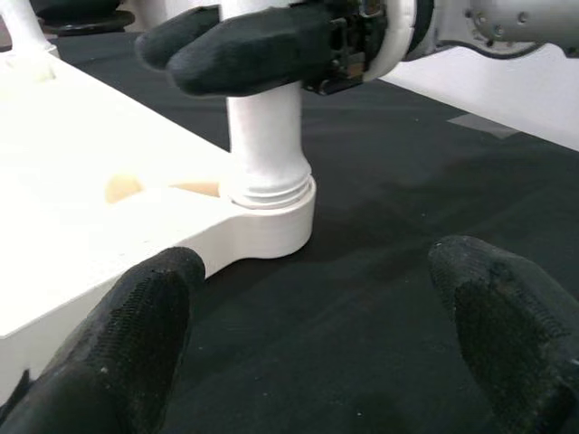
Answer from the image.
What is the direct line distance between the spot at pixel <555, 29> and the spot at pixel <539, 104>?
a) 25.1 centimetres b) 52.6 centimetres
a)
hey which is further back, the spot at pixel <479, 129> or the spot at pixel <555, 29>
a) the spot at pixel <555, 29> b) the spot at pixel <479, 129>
b)
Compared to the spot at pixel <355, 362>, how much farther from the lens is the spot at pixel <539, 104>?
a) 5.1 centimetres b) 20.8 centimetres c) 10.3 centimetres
b)
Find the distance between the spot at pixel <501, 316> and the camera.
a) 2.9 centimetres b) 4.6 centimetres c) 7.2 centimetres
c)
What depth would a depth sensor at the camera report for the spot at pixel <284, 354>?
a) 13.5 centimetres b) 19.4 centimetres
b)
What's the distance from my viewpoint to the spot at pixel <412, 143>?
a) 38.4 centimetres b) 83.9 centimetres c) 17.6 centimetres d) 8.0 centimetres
a)
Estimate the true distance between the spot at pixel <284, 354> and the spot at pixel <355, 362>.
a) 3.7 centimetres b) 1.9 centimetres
a)
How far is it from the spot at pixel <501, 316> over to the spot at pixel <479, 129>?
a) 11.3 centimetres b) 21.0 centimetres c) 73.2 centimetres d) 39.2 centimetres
d)
